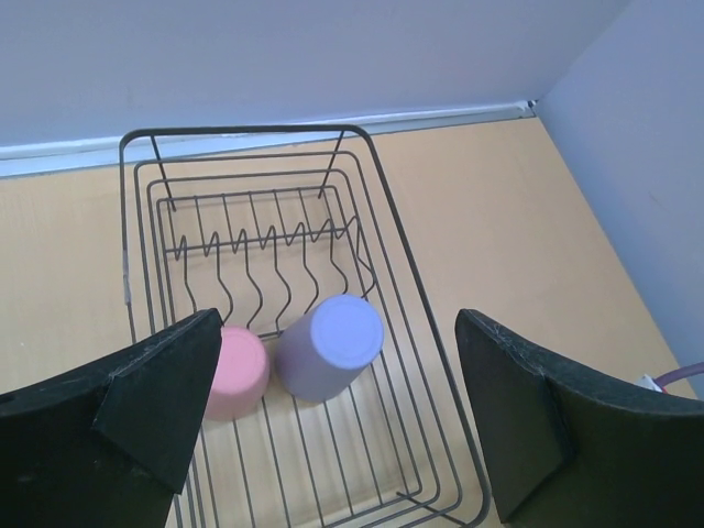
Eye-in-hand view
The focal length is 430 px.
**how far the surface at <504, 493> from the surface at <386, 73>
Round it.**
56 cm.

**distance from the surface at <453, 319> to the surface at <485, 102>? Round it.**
39 cm.

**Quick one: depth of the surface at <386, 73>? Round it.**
56 cm.

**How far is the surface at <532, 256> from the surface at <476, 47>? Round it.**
30 cm.

